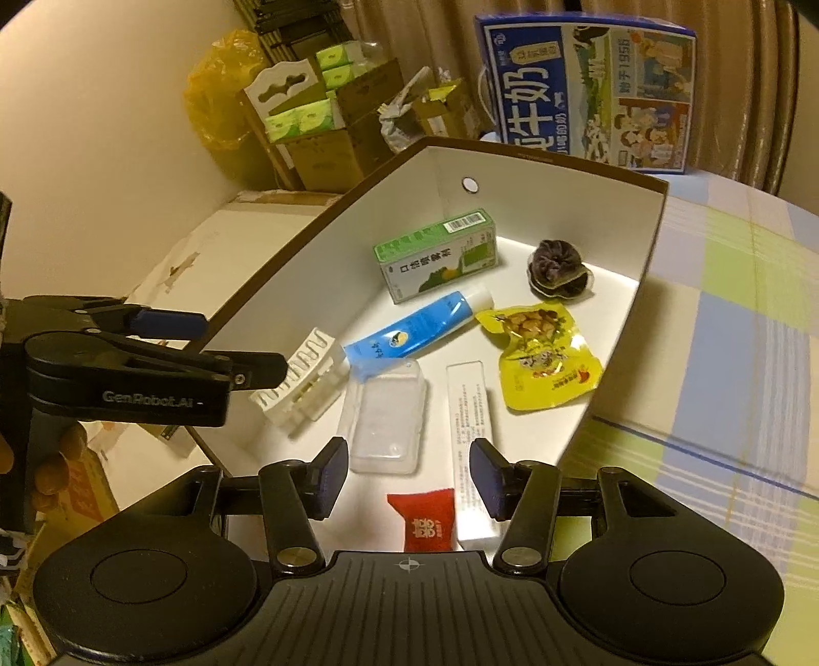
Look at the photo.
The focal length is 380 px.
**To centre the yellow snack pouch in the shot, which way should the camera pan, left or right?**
right

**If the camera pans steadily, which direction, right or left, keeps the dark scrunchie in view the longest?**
right

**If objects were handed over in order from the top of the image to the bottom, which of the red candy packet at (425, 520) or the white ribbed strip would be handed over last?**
the red candy packet

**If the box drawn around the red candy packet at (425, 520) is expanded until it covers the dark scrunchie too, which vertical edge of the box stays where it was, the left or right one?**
left

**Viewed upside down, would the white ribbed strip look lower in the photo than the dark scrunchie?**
no

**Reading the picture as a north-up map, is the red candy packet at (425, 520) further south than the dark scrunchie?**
yes

